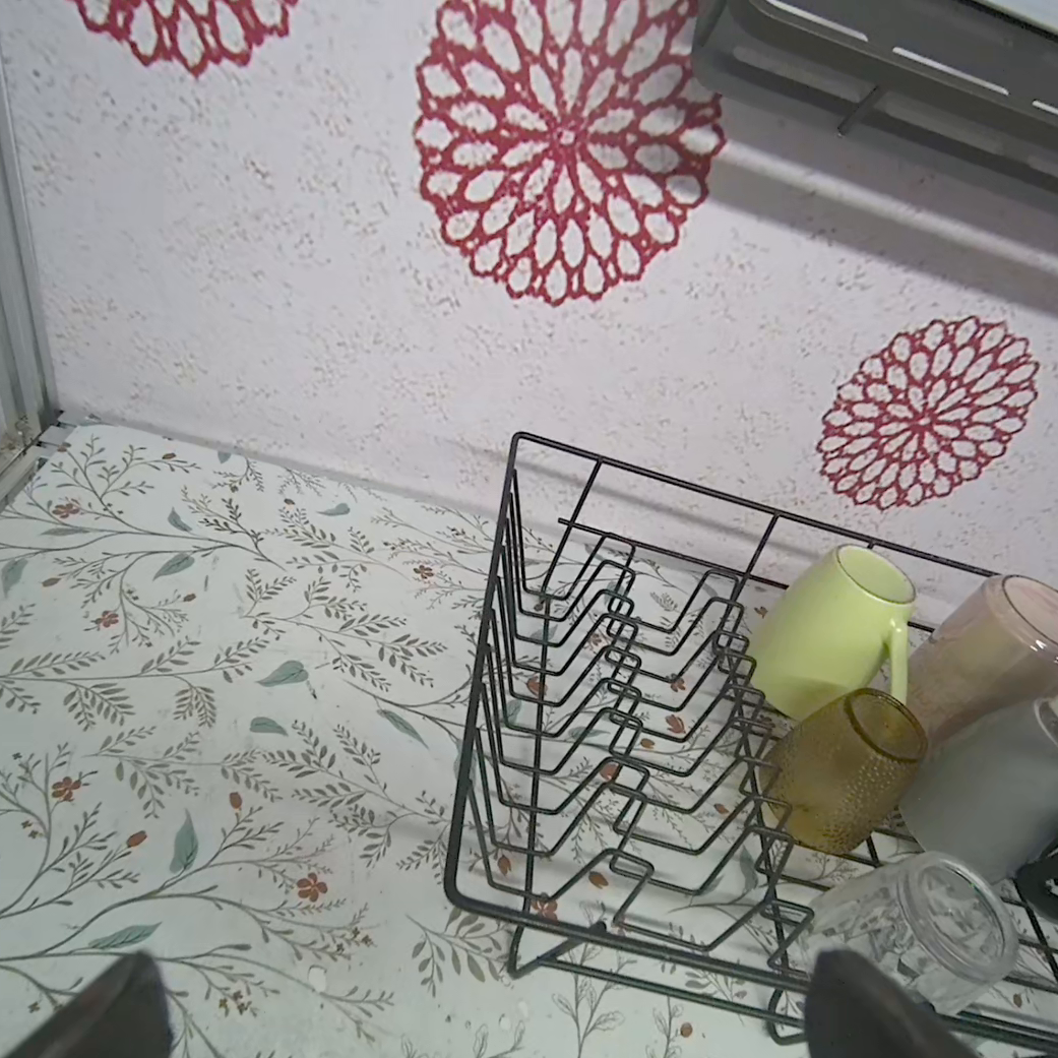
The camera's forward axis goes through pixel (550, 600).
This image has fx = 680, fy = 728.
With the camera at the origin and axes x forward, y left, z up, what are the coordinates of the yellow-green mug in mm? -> (462, -226, -24)
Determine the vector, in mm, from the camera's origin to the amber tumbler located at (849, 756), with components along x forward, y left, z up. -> (399, -207, -85)
